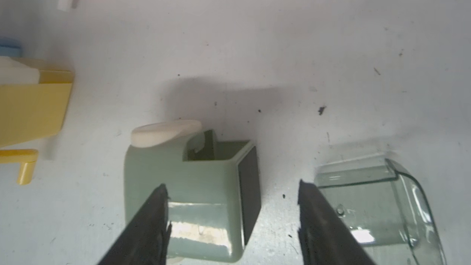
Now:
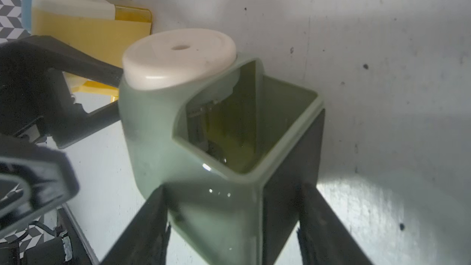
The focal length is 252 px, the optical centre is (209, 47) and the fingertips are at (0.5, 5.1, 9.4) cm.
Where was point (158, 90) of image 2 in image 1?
[160, 144]
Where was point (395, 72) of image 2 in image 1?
[273, 112]
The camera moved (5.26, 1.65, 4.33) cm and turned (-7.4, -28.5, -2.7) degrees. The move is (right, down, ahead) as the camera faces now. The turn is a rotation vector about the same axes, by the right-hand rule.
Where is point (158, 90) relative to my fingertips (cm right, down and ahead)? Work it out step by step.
Same point in image 1: (160, 144)
Lens distortion: small
Corrected for the turn = (160, 144) rotated by (7.4, 28.5, 2.7) degrees = (284, 110)
Disparity in x = 284 - 158 = 126 px
Pixels from centre = 284 - 209 = 75 px
Depth = (focal length × move right - pixels from centre × move ahead) / disparity = (252 × 5.26 - 75 × 4.33) / 126 = (1325.52 - 324.75) / 126 = 1000.77 / 126 = 7.9 cm
Right of the camera = (x - centre x) × depth / focal length = (158 - 209) × 7.9 / 252 = -1.6 cm
Down from the camera = (y - centre y) × depth / focal length = (90 - 47) × 7.9 / 252 = 1.3 cm
Offset = (right, down, depth) - fingertips = (-1.6, 1.3, 7.9) - (0.5, 5.1, 9.4) = (-2.1, -3.8, -1.5) cm
Is that point where the fingertips would close? no
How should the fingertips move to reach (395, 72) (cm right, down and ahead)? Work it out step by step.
Same point in image 1: (273, 112)
Lens distortion: small
Corrected for the turn = (273, 112) rotated by (7.4, 28.5, 2.7) degrees = (433, 99)
Disparity in x = 433 - 395 = 38 px
Pixels from centre = 433 - 209 = 224 px
Depth = (focal length × move right - pixels from centre × move ahead) / disparity = (252 × 5.26 - 224 × 4.33) / 38 = (1325.52 - 969.92) / 38 = 355.6 / 38 = 9.4 cm
Right of the camera = (x - centre x) × depth / focal length = (395 - 209) × 9.4 / 252 = 6.9 cm
Down from the camera = (y - centre y) × depth / focal length = (72 - 47) × 9.4 / 252 = 0.9 cm
Offset = (right, down, depth) - fingertips = (6.9, 0.9, 9.4) - (0.5, 5.1, 9.4) = (6.4, -4.2, 0.0) cm
Is that point where the fingertips would close? no
